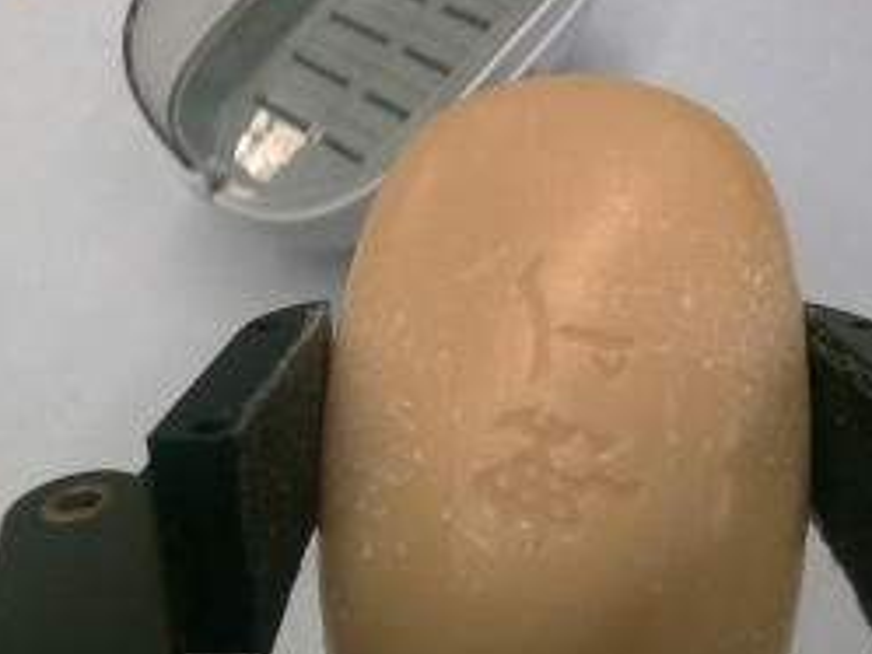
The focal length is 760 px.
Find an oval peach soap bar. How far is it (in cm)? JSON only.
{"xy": [565, 435], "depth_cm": 7.7}
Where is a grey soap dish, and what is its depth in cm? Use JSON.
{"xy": [299, 50], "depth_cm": 21.2}
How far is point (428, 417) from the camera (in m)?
0.08
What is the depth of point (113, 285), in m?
0.23
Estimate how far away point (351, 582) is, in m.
0.08
